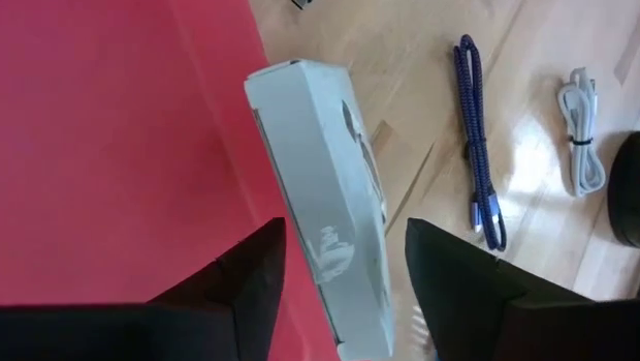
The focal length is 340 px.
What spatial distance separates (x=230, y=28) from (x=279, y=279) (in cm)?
12.5

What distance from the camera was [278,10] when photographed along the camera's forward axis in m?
0.17

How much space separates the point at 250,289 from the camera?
0.226 ft

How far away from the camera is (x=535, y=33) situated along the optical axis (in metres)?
0.27

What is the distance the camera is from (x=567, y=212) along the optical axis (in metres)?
0.31

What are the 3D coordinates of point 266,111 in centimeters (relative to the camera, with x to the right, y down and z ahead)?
(-1.3, -1.6, 7.9)

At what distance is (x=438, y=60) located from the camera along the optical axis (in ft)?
0.73

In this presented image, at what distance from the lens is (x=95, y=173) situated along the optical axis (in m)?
0.14

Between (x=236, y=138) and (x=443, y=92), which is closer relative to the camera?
(x=236, y=138)

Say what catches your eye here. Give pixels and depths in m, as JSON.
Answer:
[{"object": "white packet", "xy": [321, 201], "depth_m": 0.085}]

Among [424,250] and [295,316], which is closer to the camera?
[424,250]

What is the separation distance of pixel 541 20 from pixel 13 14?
0.34 meters

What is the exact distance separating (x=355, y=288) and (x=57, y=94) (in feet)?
0.45

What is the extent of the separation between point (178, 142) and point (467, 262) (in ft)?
0.43

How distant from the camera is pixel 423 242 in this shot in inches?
3.45

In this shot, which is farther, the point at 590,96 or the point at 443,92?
the point at 590,96

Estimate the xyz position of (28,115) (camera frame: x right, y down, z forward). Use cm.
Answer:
(-11.4, -2.5, 13.0)

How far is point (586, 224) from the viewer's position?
1.068 feet
